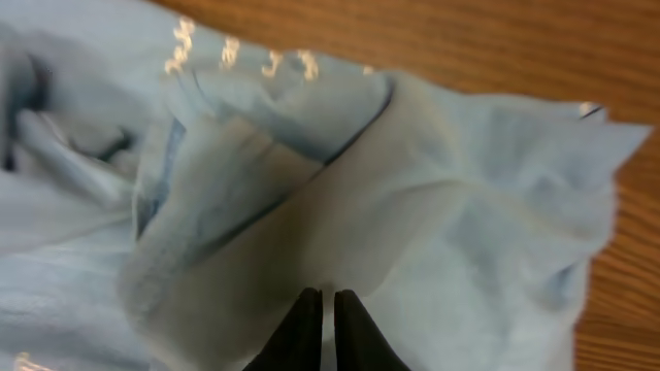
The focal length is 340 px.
Query: Could you estimate how far the shirt at pixel column 485, row 206 is from the camera? Answer in a sentence.
Result: In this image, the depth of the shirt at pixel column 485, row 206 is roughly 0.165 m.
Query: So how far away from us is the spot at pixel column 233, row 127 in this picture? Answer in a sentence.
Result: Measured from the camera, the spot at pixel column 233, row 127 is 0.148 m away.
Query: If I drew a straight line from the spot at pixel column 559, row 304 to the shirt at pixel column 485, row 206, how long would it be? Answer in a sentence.
Result: Going straight from the spot at pixel column 559, row 304 to the shirt at pixel column 485, row 206 covers 0.066 m.
Query: Give me the depth of the spot at pixel column 598, row 108. Answer in a sentence.
Result: From the lens, the spot at pixel column 598, row 108 is about 0.176 m away.
Query: What distance separates the spot at pixel column 479, row 186 from the camera? Answer in a sentence.
Result: The range from the camera to the spot at pixel column 479, row 186 is 0.165 m.
Query: The spot at pixel column 120, row 145 and the spot at pixel column 598, row 108: distance? Answer in a sentence.
Result: The real-world distance between the spot at pixel column 120, row 145 and the spot at pixel column 598, row 108 is approximately 0.239 m.
